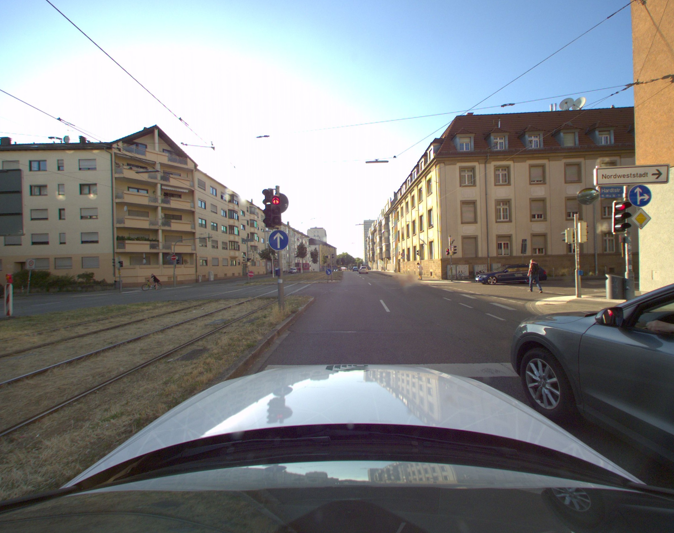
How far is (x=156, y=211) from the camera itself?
31876 millimetres

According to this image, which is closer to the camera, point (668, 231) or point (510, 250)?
point (668, 231)

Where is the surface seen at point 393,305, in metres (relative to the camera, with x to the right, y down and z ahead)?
(2.19, 1.48, 9.81)

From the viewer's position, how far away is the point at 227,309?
9.72 m

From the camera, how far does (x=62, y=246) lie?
3045 centimetres

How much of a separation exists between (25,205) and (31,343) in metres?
4.30

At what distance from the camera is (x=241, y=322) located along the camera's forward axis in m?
7.04

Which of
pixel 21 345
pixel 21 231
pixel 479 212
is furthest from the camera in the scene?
pixel 479 212

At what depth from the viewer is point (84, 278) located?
2751 centimetres

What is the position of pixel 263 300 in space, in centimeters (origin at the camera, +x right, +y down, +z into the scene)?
(-338, 156, 1219)

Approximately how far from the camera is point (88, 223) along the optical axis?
99.8 ft

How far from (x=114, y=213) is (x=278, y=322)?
3350 centimetres

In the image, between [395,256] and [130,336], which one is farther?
[395,256]

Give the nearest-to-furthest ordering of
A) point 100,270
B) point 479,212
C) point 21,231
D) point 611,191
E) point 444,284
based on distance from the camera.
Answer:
point 611,191
point 21,231
point 444,284
point 479,212
point 100,270

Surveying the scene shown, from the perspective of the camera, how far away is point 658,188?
759 centimetres

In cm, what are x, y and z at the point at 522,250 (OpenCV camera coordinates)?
(1634, -137, 2226)

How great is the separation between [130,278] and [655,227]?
4028cm

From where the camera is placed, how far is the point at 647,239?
796 cm

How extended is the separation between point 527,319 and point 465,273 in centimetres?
2341

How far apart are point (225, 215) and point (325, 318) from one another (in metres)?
43.8

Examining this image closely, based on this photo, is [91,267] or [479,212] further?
[91,267]

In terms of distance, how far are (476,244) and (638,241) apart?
1698 cm

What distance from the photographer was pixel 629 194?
6749 mm
